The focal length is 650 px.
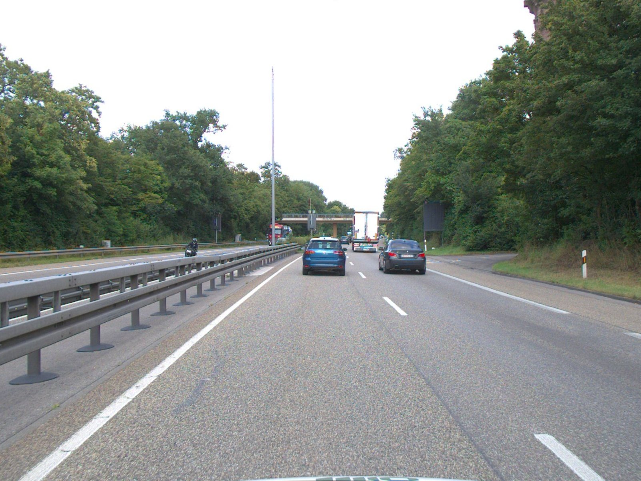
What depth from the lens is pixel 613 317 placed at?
1311 cm

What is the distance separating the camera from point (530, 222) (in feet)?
123

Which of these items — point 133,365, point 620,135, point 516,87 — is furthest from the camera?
point 516,87

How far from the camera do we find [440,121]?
69.4 m

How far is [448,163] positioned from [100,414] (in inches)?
2300

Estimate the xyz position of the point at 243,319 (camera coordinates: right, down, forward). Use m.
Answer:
(-1.43, 1.39, 11.99)

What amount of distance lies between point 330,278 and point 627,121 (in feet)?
36.8

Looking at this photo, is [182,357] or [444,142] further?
[444,142]

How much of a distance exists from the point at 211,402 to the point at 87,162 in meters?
47.9

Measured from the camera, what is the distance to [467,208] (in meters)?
55.2

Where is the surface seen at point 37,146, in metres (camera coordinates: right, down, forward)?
(-18.71, -5.92, 43.18)

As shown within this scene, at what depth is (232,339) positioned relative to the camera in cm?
963

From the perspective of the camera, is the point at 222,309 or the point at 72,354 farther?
the point at 222,309

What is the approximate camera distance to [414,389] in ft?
22.1

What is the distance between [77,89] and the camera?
181 feet

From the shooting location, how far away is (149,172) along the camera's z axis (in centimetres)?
6335

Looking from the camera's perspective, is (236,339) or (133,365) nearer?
(133,365)

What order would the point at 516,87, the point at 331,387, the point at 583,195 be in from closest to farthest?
1. the point at 331,387
2. the point at 516,87
3. the point at 583,195

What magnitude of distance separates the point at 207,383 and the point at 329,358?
1.90 metres

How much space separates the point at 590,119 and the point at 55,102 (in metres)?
39.8

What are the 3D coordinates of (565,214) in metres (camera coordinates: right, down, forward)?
(12.88, -1.31, 33.75)

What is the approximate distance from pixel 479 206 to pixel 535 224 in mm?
15356

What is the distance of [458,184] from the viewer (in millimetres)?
52054
